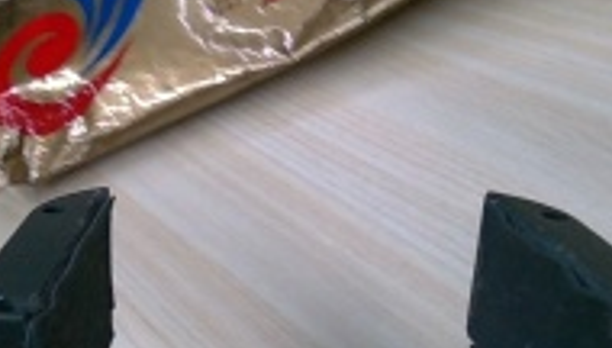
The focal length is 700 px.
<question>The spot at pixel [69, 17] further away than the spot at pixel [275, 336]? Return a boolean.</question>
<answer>True</answer>
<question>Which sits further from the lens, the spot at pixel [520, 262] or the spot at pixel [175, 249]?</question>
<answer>spot at pixel [175, 249]</answer>
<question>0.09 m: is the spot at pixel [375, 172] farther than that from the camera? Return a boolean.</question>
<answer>True</answer>
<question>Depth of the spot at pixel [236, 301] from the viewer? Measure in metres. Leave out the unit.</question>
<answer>0.172</answer>
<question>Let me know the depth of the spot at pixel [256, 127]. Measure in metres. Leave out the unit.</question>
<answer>0.199</answer>
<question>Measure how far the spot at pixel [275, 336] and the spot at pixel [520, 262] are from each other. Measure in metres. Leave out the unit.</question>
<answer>0.085</answer>
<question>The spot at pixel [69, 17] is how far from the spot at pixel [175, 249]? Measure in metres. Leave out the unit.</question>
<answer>0.083</answer>
